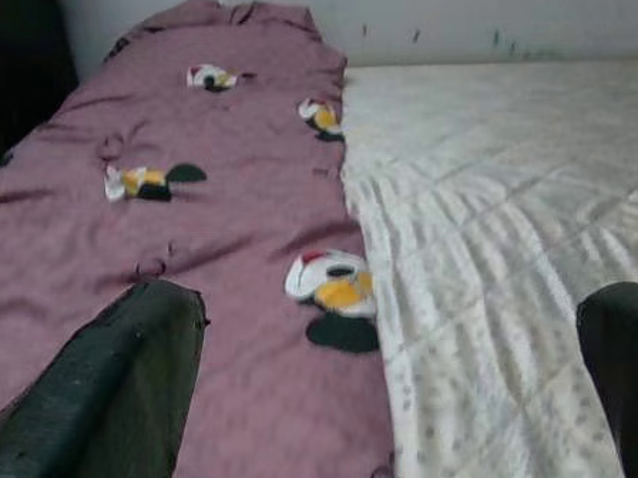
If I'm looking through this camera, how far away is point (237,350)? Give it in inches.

15.8

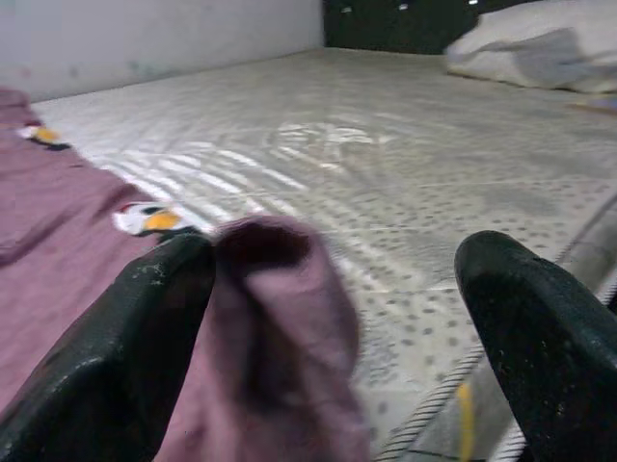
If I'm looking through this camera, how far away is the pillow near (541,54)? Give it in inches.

37.1

